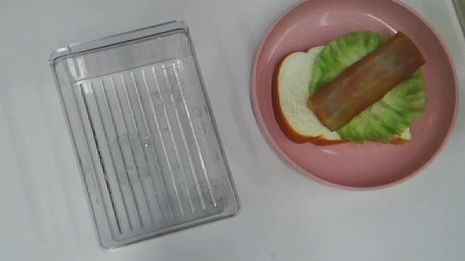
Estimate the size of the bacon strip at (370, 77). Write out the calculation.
Real span ≈ 12.3 cm
Opposite edges: (318, 116), (415, 45)
Apparent span = √((415 - 318)² + (116 - 45)²) = 120 px
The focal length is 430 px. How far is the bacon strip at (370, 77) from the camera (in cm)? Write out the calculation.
Distance = focal length × real span / apparent span = 430 × 12.3 / 120 = 44.1 cm
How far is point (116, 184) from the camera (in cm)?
43.3
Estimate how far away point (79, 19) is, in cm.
45.1
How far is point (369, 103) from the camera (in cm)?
42.8
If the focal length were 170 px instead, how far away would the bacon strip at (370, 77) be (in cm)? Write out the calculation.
Distance = focal length × real span / apparent span = 170 × 12.3 / 120 = 17.4 cm
